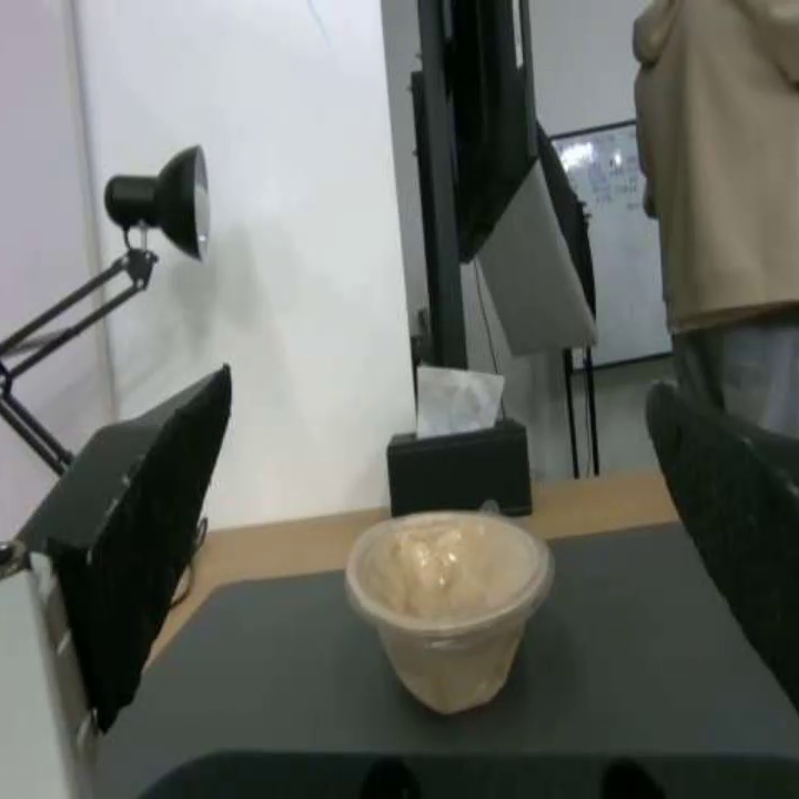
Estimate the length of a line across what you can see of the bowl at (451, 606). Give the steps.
Physical size ≈ 14.6 cm
Opposite edges: (349, 559), (521, 638)
Apparent size = √((521 - 349)² + (638 - 559)²) = 189 px
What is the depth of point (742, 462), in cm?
9.6
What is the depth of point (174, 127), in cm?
93.1
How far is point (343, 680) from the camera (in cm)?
43.2
